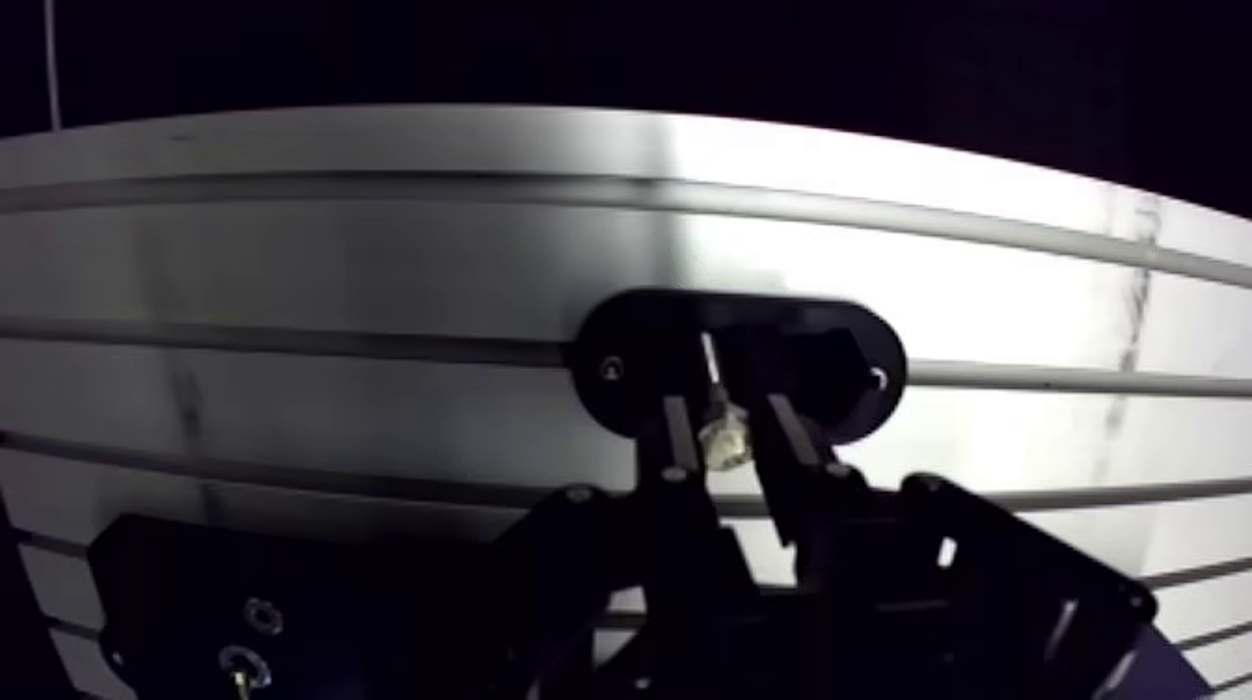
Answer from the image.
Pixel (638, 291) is 0 inches above the work surface.
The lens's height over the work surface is 8 inches.
